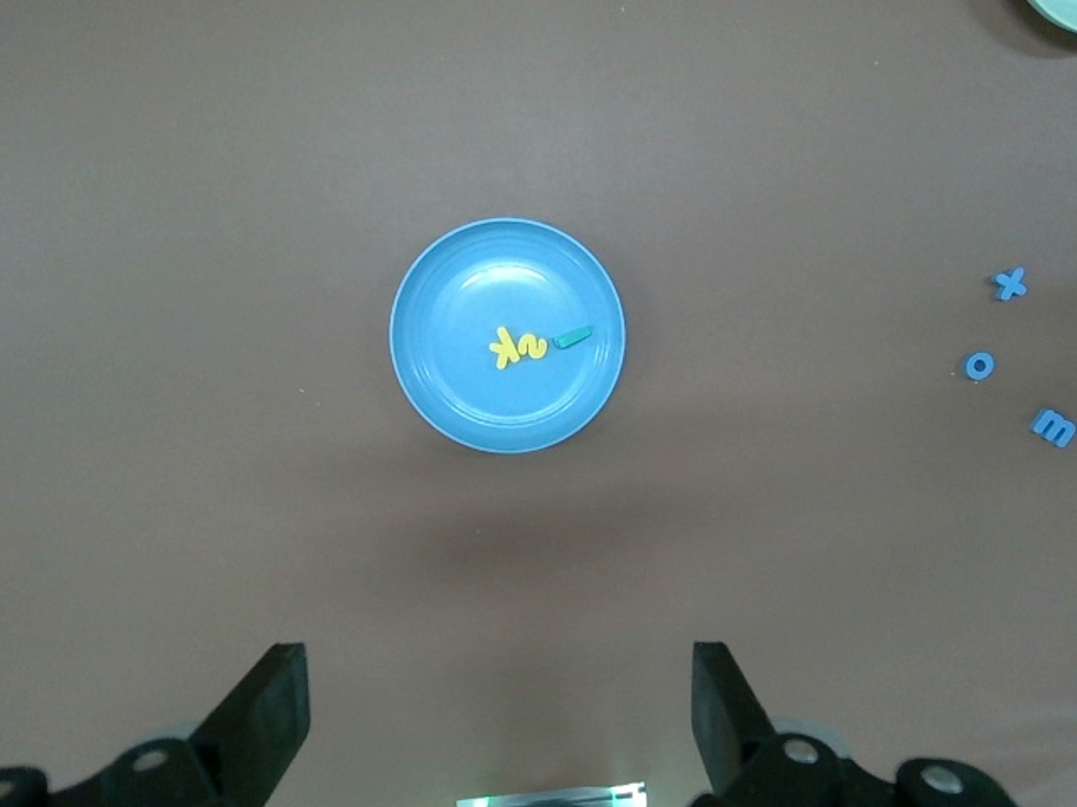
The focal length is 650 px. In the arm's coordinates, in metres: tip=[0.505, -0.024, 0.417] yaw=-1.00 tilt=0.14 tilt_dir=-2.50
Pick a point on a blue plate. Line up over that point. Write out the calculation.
Blue plate: at (507, 327)
Going straight down, the gripper lands at: (526, 374)
Error right in the image ≈ -0.016 m
Error up in the image ≈ 0.041 m
Image right, in the arm's axes = (cos(yaw), sin(yaw)) = (cos(-1.00), sin(-1.00)) = (0.540, -0.841)
Image up, in the arm's axes = (-sin(yaw), cos(yaw)) = (0.841, 0.540)
Move = error right · image right + error up · image up = -0.016 · (0.540, -0.841) + 0.041 · (0.841, 0.540) = (0.026, 0.036) m
Target = tip + move = (0.505, -0.024) + (0.026, 0.036) = (0.531, 0.012) m
Length of the move = √(0.026² + 0.036²) = 0.044 m
Lined up before the move (within 0.02 m)? 0.044 ≥ 0.02, so no
